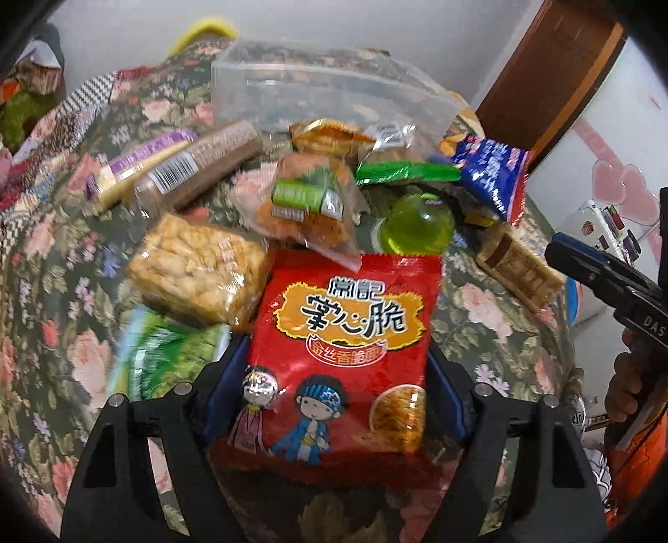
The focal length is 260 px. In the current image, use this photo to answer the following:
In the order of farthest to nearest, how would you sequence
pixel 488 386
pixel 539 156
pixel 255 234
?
pixel 539 156
pixel 255 234
pixel 488 386

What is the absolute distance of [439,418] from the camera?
0.071 meters

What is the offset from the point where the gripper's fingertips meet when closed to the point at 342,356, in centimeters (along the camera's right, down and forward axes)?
(0.3, -0.5, -4.4)

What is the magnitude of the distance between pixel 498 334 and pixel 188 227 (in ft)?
0.607

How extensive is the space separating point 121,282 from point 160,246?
0.158ft

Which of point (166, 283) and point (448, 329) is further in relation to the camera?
point (448, 329)

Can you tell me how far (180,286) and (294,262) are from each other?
2.18 inches

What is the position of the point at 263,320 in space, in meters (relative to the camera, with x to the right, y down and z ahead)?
(-0.028, 0.020, 0.098)

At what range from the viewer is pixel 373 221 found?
0.569 ft

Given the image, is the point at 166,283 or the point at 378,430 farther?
the point at 166,283

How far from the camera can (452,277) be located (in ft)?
0.508

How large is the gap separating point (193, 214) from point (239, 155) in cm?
5.7

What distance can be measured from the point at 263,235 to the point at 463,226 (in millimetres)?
160

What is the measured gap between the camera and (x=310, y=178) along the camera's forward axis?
108 millimetres

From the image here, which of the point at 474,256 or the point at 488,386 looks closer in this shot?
the point at 488,386

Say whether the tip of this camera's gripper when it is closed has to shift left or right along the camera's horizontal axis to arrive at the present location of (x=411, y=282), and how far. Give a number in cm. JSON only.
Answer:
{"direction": "right", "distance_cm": 3.3}

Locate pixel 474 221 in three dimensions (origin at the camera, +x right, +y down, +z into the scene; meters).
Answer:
(0.121, -0.042, 0.195)

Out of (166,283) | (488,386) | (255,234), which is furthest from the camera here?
(255,234)

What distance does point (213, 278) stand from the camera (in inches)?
4.21

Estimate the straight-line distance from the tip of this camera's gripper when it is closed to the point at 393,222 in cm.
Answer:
7.9

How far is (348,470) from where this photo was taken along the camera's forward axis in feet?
0.218

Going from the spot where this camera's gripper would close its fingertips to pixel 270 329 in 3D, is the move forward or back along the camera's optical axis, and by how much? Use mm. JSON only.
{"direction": "back", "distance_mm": 36}

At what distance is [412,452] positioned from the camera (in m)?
0.066

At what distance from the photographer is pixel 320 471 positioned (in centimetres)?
6.7

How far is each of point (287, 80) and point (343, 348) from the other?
0.203m

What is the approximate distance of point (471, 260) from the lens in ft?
0.561

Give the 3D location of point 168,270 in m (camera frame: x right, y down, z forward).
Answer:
(-0.079, 0.000, 0.104)
